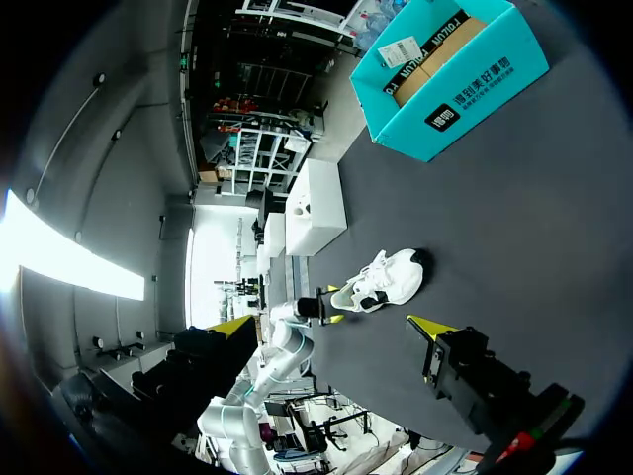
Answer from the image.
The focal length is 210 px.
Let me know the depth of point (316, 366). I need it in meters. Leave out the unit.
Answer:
1.02
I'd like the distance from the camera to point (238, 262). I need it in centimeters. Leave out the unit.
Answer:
394
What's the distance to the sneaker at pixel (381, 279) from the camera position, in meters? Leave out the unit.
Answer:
0.44
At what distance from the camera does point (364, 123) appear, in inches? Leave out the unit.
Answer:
81
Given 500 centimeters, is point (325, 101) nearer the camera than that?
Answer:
yes
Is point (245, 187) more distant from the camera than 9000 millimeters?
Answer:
no
